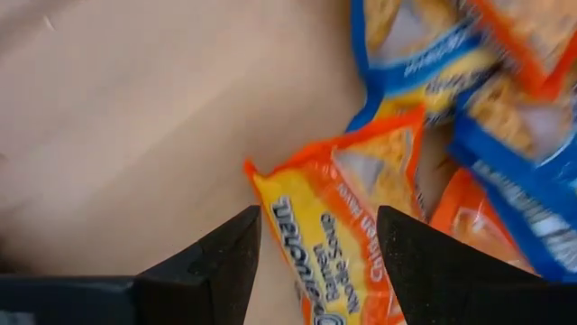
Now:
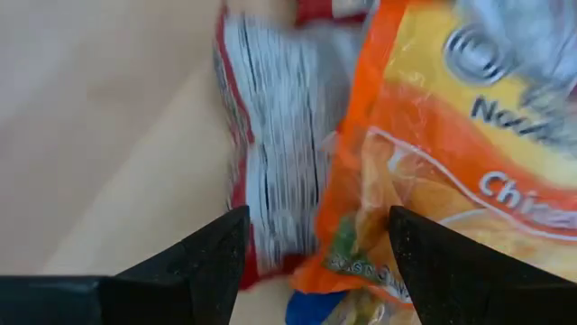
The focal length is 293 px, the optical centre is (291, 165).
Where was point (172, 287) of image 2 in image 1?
on the gripper
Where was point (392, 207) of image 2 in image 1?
on the gripper
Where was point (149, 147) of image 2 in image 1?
out of view
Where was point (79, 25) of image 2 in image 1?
out of view
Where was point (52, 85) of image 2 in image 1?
out of view
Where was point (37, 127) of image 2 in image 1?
out of view
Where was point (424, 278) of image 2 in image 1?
on the gripper
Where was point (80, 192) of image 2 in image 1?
out of view
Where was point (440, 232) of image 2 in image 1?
on the gripper
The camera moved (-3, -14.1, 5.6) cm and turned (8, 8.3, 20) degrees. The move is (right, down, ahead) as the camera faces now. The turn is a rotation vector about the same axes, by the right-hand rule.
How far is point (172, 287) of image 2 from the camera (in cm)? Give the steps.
Match in image 1: it moves with the camera, so can't triangulate
Depth: about 5.2 cm
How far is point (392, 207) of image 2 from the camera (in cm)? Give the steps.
Match in image 1: it moves with the camera, so can't triangulate
Depth: about 10.5 cm
